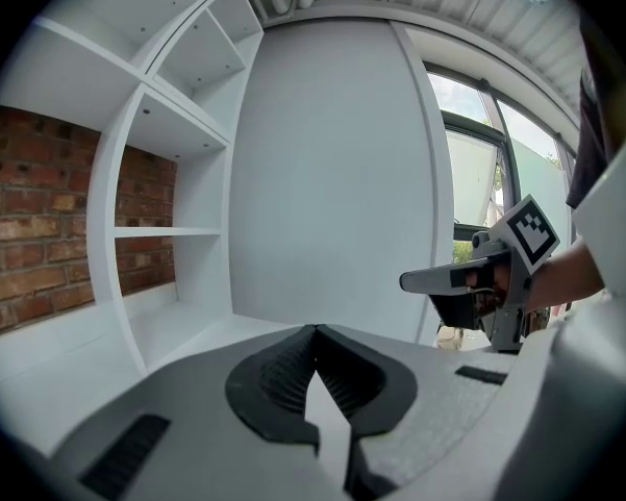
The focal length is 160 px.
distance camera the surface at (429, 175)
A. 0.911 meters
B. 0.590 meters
B
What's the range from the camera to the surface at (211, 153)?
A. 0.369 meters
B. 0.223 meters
A
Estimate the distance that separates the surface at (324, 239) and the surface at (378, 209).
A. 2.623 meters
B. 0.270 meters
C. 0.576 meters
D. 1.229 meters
B
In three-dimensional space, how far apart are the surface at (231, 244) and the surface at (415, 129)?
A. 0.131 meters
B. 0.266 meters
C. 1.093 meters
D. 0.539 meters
C
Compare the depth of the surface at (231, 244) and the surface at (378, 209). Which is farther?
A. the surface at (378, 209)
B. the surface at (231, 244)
B
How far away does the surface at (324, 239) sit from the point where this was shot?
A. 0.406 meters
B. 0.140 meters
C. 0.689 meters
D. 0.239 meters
C
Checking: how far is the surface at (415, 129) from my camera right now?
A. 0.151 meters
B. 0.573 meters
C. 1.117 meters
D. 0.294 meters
B
